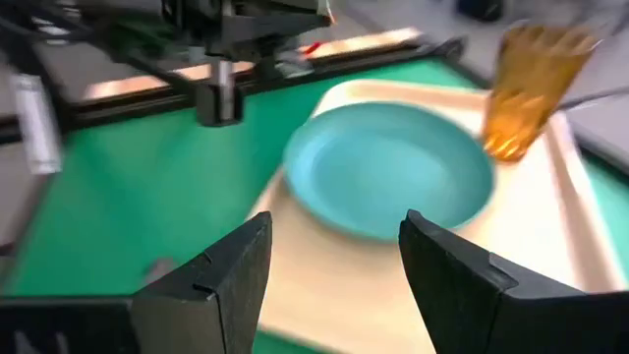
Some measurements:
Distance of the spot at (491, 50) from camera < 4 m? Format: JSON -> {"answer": true}
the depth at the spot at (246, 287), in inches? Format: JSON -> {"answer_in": 3.0}
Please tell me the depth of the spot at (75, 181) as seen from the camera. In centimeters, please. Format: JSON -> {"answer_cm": 43.9}
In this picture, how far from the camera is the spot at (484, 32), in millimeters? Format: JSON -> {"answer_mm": 2773}
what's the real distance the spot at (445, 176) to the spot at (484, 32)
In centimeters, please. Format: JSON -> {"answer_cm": 299.1}
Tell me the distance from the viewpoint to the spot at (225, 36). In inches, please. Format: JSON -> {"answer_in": 9.2}
